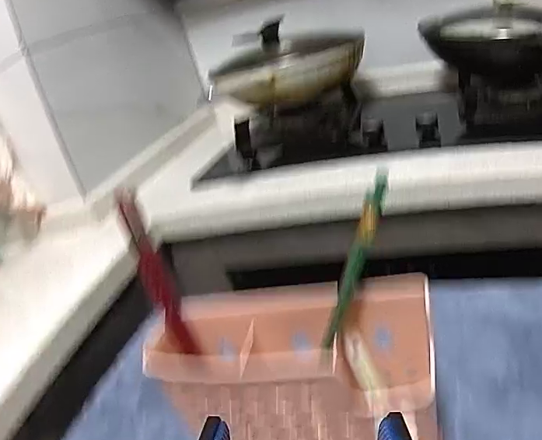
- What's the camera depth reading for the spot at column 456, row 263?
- 27 inches.
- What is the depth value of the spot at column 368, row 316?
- 12 inches.
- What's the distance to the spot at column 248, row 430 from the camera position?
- 12 inches.
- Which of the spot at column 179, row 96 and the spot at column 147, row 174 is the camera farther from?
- The spot at column 179, row 96.
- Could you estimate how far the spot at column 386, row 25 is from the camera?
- 43 inches.
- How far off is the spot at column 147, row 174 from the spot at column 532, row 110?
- 30 inches.
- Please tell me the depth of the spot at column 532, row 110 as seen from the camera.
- 30 inches.
